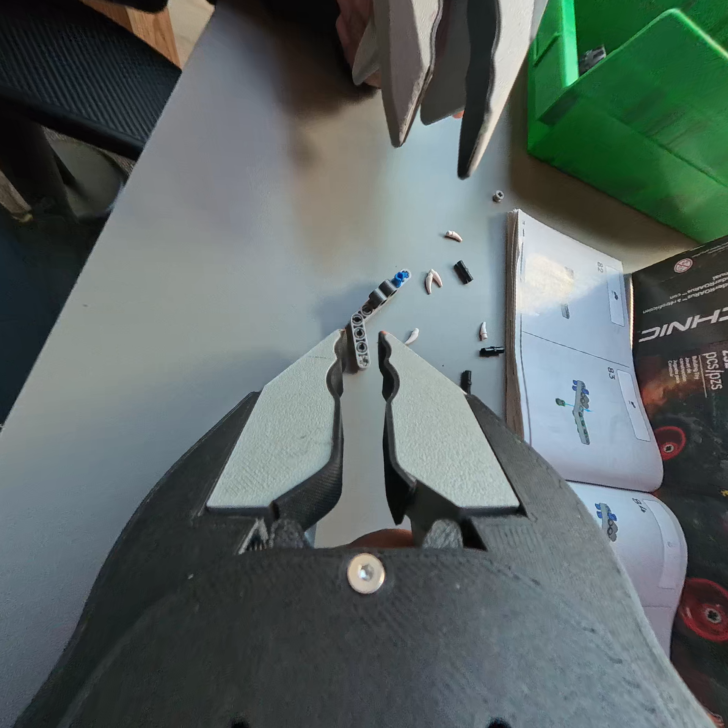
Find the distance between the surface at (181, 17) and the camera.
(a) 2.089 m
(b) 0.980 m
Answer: b
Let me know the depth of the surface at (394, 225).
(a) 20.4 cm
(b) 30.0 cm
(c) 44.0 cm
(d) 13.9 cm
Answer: a
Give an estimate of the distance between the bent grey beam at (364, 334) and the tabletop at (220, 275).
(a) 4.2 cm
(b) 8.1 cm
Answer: b
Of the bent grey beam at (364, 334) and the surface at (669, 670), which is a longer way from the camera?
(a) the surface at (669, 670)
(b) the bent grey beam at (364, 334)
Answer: b
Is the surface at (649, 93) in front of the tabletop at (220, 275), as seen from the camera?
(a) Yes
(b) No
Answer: b
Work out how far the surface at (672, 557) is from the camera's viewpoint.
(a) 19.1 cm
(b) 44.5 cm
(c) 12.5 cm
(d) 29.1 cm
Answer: a
